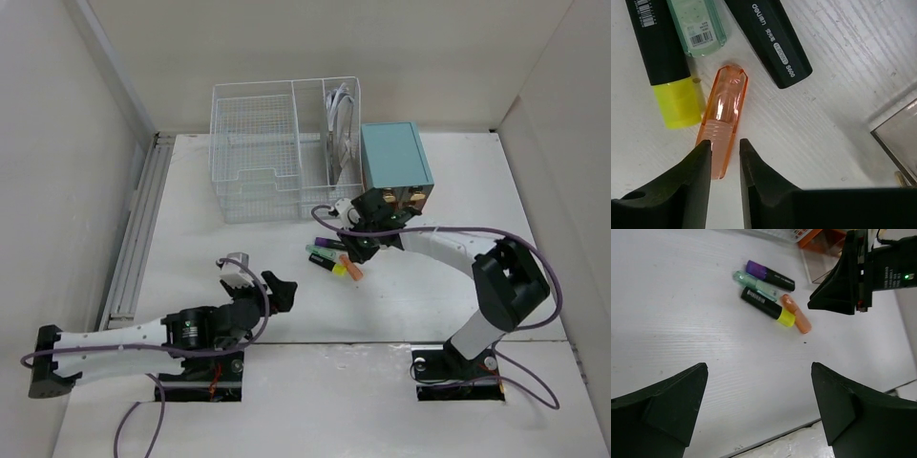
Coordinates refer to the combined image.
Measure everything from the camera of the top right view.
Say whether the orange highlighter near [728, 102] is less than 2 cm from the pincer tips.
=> No
